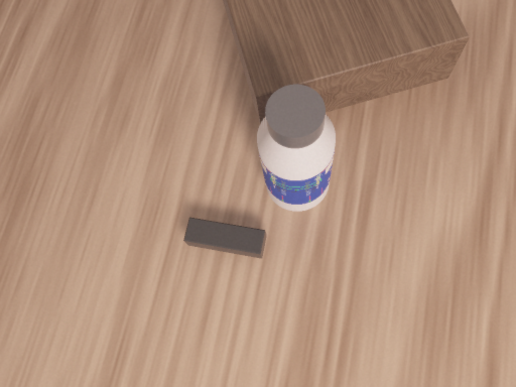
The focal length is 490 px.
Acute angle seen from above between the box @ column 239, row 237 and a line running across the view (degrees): 11°
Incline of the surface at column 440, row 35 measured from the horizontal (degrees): 0°
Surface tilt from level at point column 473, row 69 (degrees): 0°
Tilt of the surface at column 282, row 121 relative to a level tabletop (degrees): 0°
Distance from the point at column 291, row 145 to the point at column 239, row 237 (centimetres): 8.9 cm
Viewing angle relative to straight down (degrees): 20°
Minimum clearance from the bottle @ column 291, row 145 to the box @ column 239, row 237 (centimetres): 2.2 cm
